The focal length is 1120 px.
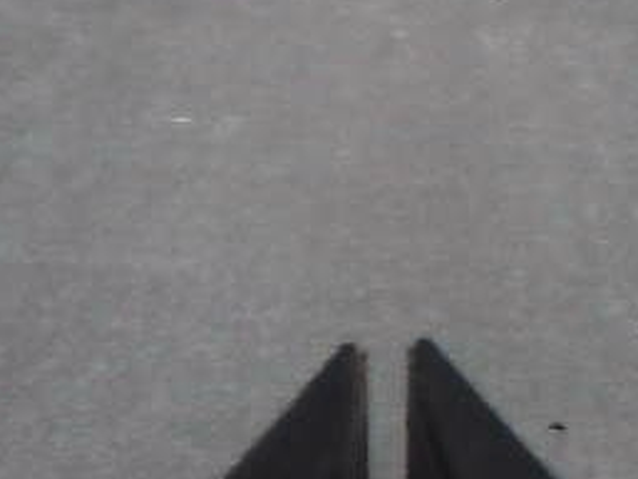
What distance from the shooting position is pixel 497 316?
0.31 metres

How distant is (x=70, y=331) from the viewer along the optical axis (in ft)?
0.97

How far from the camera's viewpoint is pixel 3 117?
37.1 centimetres

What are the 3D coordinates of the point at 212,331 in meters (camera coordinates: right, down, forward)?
(-0.027, 0.023, 0.299)

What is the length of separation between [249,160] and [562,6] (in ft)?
0.55

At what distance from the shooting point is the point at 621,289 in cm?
31.8

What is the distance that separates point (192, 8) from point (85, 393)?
0.20 meters

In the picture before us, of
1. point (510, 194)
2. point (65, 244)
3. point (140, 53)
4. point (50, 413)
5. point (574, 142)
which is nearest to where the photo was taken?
point (50, 413)

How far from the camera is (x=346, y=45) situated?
418 millimetres

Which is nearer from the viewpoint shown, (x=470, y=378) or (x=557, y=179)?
(x=470, y=378)

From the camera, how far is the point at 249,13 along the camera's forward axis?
43.4cm

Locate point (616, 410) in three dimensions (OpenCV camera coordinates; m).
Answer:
(0.074, 0.042, 0.283)

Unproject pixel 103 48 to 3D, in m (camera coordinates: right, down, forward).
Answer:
(-0.078, -0.069, 0.408)

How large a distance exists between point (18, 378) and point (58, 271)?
3.9 centimetres

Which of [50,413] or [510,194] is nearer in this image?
[50,413]

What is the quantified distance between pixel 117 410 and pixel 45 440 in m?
0.02

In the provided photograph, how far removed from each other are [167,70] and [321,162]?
0.08 m

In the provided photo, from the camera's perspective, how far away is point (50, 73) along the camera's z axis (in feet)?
1.29

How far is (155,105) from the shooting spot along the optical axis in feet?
1.25

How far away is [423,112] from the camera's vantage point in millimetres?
385

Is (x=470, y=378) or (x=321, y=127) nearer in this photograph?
(x=470, y=378)

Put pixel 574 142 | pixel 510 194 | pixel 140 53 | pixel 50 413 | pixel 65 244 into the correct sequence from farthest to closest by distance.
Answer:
1. pixel 140 53
2. pixel 574 142
3. pixel 510 194
4. pixel 65 244
5. pixel 50 413
